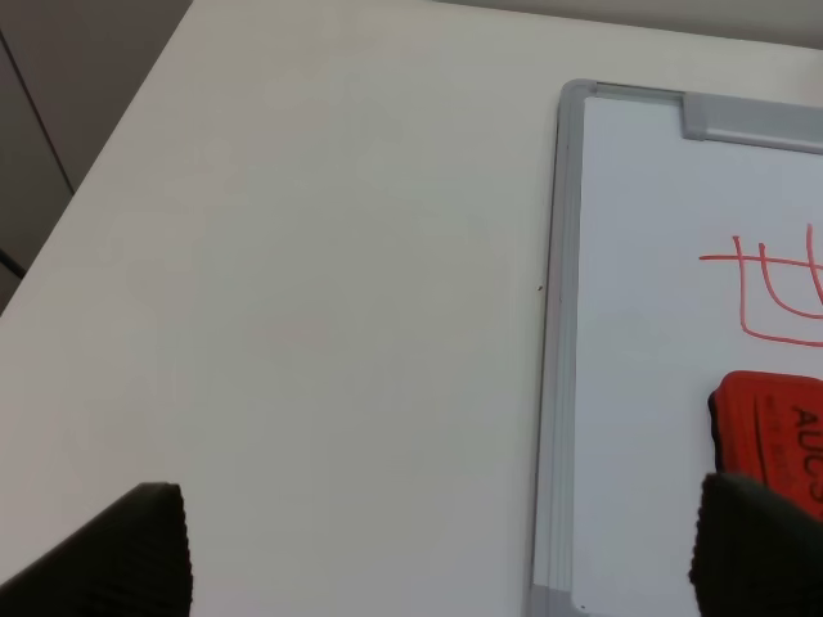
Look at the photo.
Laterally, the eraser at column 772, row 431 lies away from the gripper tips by 16.6 cm to the right.
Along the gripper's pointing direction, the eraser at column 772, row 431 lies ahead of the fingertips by 22.0 cm.
